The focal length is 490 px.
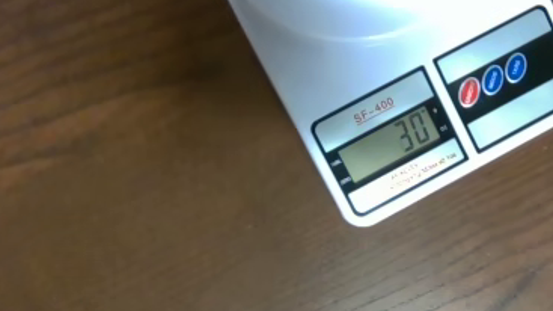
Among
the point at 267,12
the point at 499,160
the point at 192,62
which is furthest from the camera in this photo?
the point at 192,62

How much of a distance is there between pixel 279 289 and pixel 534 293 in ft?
0.469

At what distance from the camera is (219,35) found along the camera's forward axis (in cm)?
28.5

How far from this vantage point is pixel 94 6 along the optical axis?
0.293 m

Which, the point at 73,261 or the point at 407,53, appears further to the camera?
the point at 73,261

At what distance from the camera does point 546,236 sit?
255 millimetres

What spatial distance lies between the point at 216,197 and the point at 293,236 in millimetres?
47

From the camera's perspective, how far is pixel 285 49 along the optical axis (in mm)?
253

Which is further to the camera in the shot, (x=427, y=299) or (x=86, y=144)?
(x=86, y=144)

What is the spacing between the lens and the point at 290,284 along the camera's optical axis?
268mm

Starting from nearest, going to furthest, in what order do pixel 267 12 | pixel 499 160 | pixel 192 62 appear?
pixel 267 12 → pixel 499 160 → pixel 192 62

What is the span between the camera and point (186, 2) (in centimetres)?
28.8

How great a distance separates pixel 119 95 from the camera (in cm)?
28.7

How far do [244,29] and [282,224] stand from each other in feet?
0.342

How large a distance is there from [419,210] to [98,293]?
0.182 metres

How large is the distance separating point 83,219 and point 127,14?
11.6 centimetres

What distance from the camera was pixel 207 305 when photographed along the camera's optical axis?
27.2 centimetres

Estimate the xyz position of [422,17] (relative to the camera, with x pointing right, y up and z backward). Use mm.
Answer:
(74, 70, -245)

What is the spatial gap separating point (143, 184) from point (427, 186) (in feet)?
0.506

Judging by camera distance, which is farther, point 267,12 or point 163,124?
point 163,124

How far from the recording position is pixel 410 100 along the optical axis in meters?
0.250

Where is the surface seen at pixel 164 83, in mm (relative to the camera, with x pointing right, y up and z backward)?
(-60, 39, -285)

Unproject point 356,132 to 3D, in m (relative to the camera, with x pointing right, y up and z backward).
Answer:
(0.042, 0.012, -0.252)
